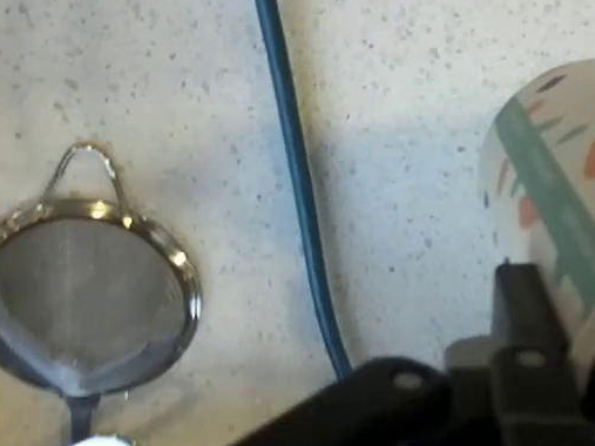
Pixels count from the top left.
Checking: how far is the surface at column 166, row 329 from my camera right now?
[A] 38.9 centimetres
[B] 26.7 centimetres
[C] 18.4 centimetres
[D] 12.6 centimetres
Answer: A
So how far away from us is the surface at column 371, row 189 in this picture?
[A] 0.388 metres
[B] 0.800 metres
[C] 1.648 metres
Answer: A
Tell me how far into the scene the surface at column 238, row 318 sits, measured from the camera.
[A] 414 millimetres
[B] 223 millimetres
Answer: A
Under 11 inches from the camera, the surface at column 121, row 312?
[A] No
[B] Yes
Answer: A
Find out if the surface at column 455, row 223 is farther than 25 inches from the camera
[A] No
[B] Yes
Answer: A
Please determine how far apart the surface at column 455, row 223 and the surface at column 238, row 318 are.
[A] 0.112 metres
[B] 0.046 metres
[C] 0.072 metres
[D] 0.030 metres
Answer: A
